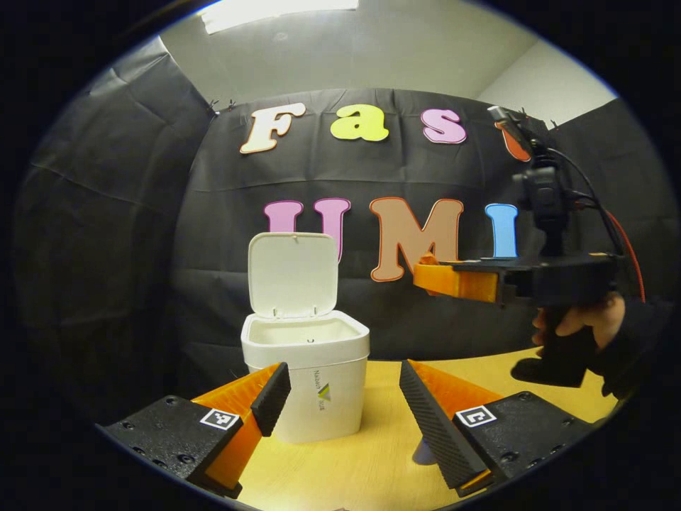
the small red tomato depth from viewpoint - No small red tomato in view.
white bin position in the image - (306,387)
deeper of the wooden table at (380,397) and the spot at pixel (211,311) - The spot at pixel (211,311).
